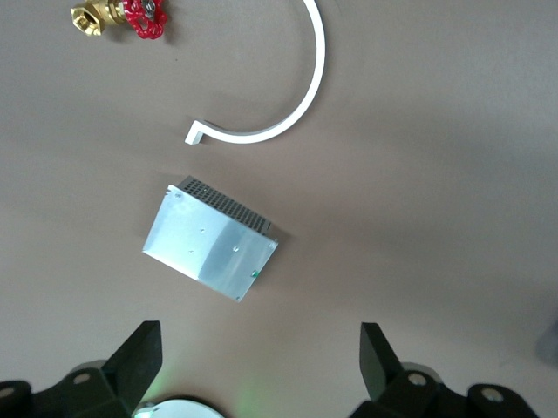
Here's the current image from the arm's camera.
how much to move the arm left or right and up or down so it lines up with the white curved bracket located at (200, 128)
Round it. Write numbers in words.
left seven centimetres and up thirteen centimetres
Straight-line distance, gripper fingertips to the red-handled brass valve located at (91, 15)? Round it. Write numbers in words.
thirty-one centimetres
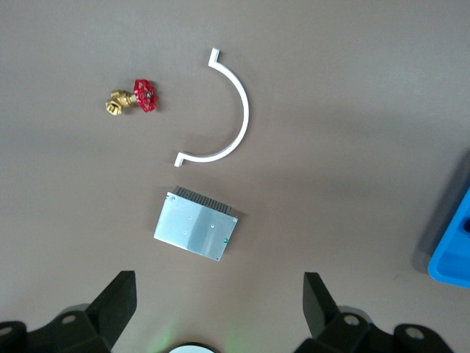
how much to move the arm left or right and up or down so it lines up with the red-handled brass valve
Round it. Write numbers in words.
left thirteen centimetres and up seventeen centimetres
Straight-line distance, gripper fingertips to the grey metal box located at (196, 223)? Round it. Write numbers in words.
thirty-five centimetres
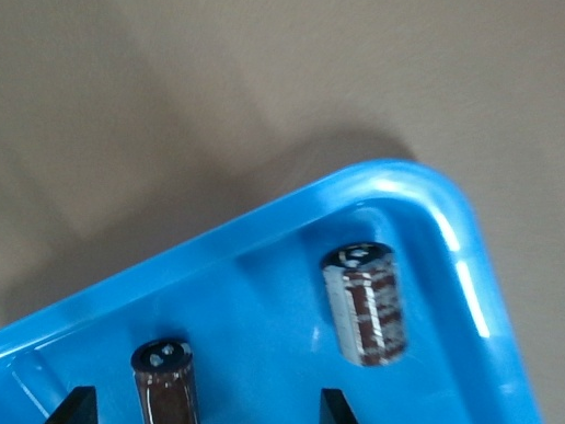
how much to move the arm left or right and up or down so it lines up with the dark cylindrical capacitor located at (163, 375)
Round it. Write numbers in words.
left two centimetres and up one centimetre
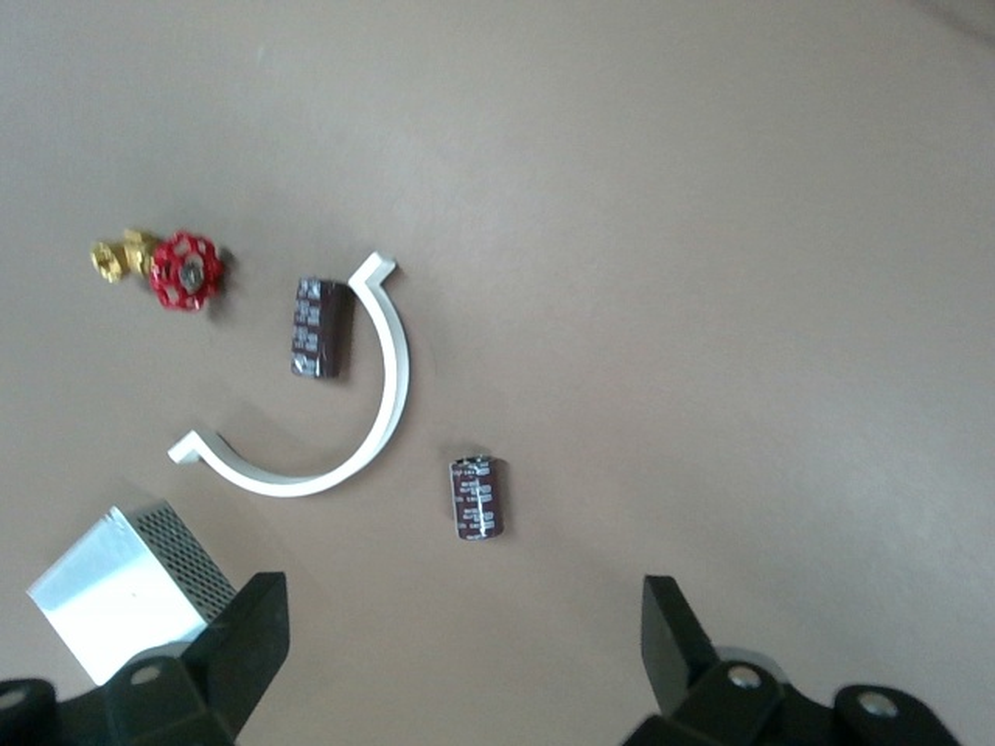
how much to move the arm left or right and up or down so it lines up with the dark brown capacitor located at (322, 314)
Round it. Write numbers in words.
left ten centimetres and up eight centimetres
